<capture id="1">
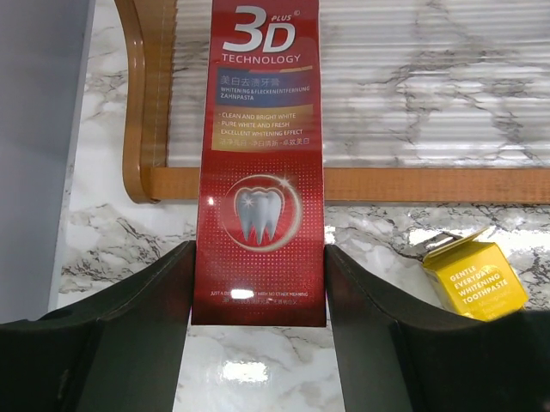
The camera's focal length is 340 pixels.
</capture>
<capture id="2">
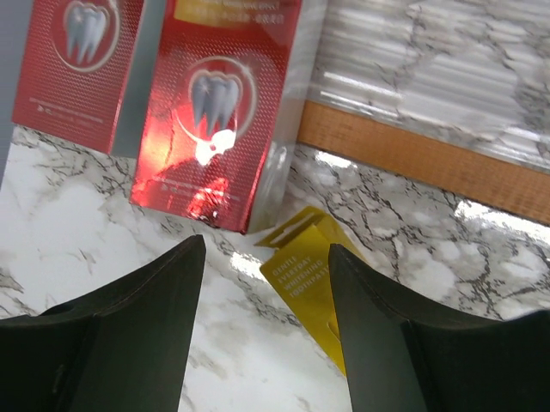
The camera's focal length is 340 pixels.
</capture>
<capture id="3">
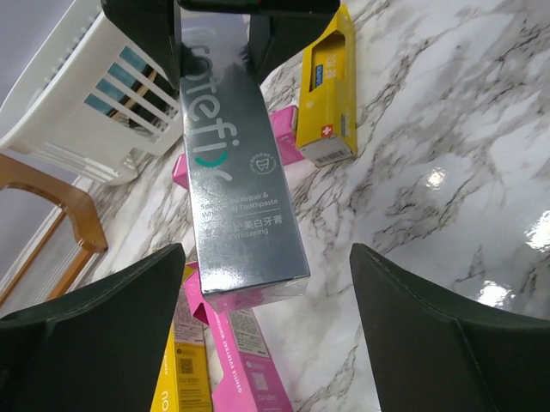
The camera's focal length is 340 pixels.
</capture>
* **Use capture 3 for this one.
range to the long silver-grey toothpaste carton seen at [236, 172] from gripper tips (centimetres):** 4
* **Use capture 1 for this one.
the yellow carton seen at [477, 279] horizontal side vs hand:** right
